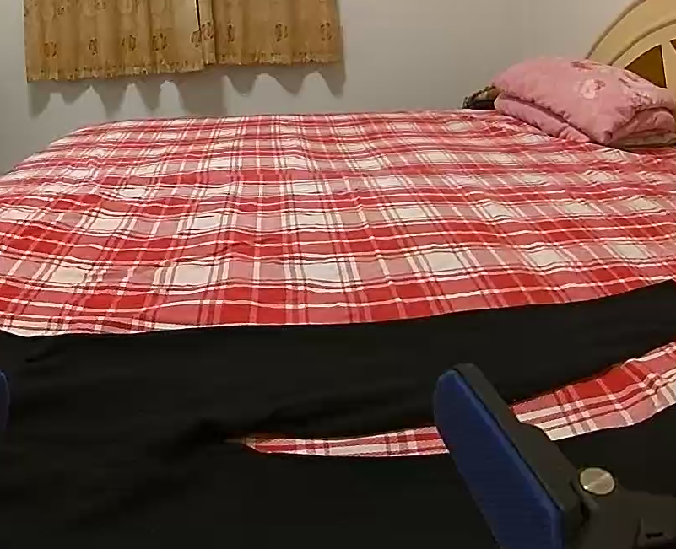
Seen from the camera, point 214,374 lies at a depth of 44.0 cm.
Seen from the camera, point 467,169 lies at a depth of 107.3 cm.
Weighing point 324,499 against point 131,44 for camera distance, the nearer is point 324,499.
Point 315,457 appears at a camera distance of 37.5 cm.
